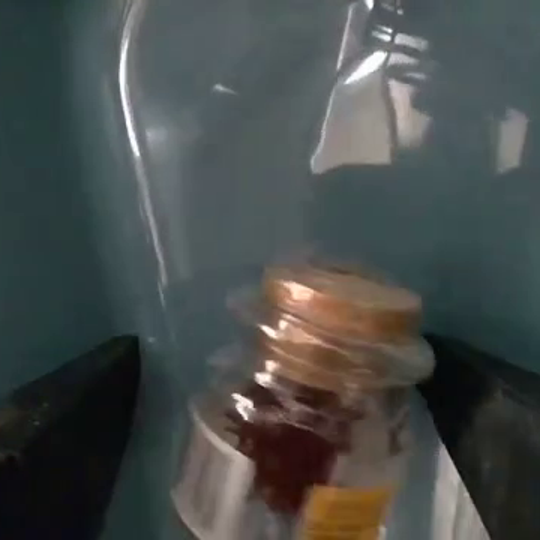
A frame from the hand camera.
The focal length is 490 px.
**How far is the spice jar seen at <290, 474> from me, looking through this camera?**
8.3 cm

